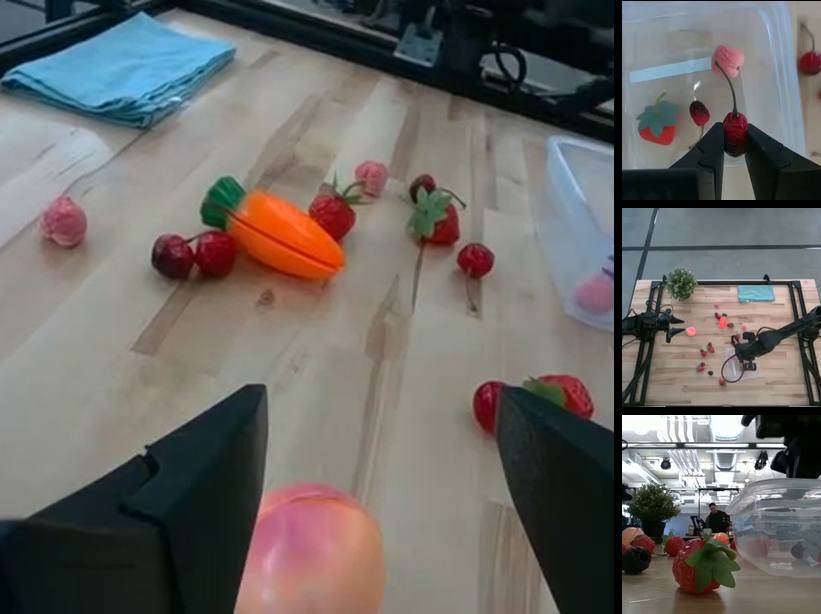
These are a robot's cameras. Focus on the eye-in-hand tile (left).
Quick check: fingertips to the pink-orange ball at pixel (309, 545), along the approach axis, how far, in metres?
0.052
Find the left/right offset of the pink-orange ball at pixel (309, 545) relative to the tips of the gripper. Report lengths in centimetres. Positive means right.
-1.9
